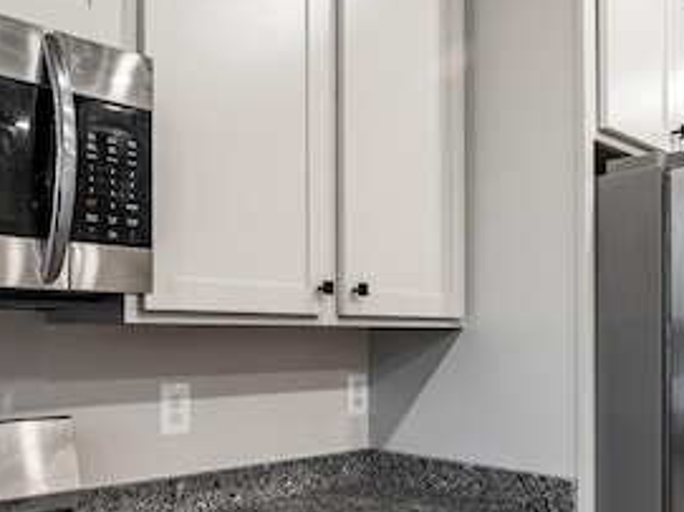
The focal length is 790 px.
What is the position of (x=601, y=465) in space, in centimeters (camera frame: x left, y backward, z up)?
(-58, -196, -49)

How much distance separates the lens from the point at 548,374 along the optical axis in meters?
2.02

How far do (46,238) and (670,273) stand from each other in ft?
4.45

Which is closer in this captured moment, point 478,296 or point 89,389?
point 89,389

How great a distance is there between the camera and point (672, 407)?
188cm

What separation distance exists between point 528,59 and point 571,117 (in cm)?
19

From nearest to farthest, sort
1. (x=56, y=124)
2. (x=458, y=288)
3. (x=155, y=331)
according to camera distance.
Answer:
(x=56, y=124) → (x=155, y=331) → (x=458, y=288)

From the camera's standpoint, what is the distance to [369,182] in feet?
6.12

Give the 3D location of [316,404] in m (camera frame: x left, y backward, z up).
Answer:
(0.08, -2.17, -0.41)

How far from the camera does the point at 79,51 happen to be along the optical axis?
1234 millimetres

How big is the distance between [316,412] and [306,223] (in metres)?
0.68

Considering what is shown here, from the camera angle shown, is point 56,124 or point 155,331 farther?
point 155,331

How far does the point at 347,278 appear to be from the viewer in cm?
178

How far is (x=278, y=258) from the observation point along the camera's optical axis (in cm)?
163

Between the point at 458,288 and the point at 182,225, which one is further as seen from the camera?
the point at 458,288

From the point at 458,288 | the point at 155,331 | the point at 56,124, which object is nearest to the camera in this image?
the point at 56,124

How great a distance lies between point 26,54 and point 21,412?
0.71 m

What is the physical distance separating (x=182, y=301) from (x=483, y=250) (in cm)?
98

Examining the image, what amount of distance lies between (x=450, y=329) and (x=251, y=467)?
65 cm

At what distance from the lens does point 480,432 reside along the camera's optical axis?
2.12 m

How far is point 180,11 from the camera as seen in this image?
4.76ft

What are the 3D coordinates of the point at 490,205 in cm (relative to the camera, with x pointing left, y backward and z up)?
(-36, -216, 13)

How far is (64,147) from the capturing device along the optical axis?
3.73 feet
